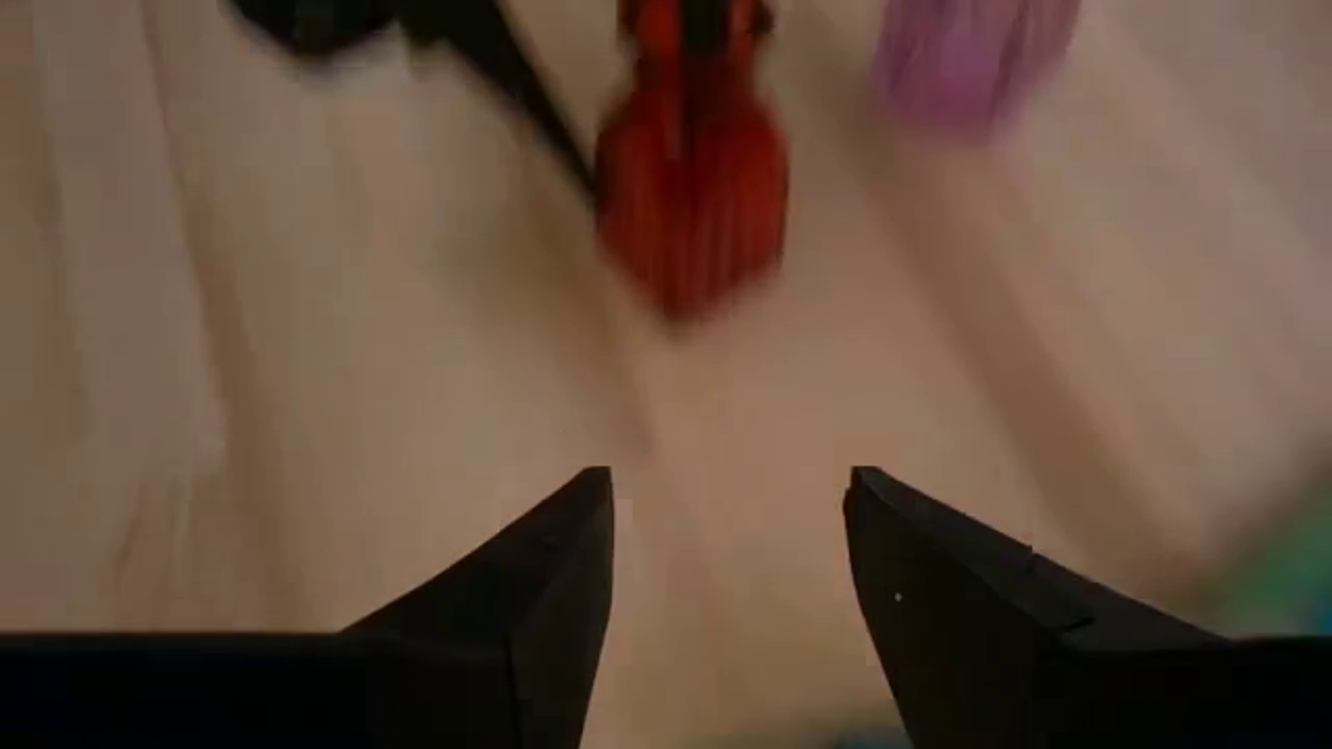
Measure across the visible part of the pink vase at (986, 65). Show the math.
Physical size ≈ 6.6 cm
Endpoints: (877, 65), (1054, 65)
Apparent size = 1054 - 877 = 177 px
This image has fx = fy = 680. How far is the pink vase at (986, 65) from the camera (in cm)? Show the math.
Depth = focal length × physical size / apparent size = 680 × 6.6 / 177 = 25.4 cm
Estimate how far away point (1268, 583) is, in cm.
21.2
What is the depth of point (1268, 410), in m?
0.230
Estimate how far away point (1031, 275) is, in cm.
25.1
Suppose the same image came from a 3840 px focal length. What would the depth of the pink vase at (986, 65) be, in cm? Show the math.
Depth = focal length × physical size / apparent size = 3840 × 6.6 / 177 = 143.2 cm
